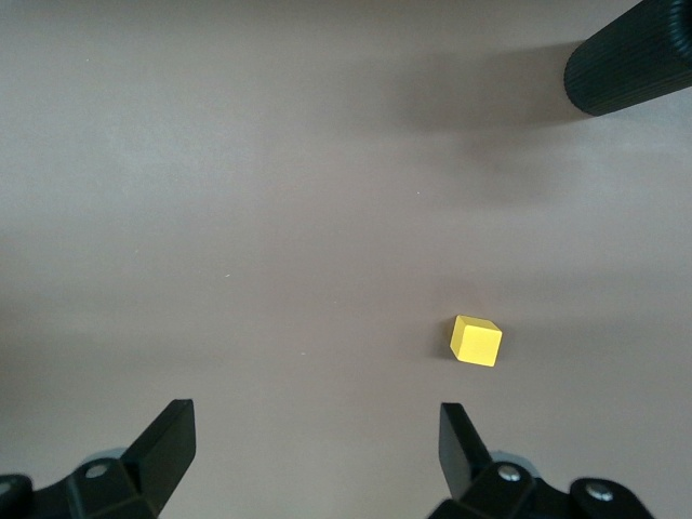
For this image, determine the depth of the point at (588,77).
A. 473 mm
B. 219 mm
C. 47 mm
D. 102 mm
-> A. 473 mm
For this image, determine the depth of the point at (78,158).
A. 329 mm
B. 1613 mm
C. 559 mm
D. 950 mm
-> C. 559 mm
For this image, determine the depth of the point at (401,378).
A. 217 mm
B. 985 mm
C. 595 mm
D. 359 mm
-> C. 595 mm
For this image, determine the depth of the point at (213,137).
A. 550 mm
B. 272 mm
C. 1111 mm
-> A. 550 mm
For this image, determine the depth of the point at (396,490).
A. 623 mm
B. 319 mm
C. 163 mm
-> A. 623 mm
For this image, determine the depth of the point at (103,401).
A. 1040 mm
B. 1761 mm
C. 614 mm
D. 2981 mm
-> C. 614 mm
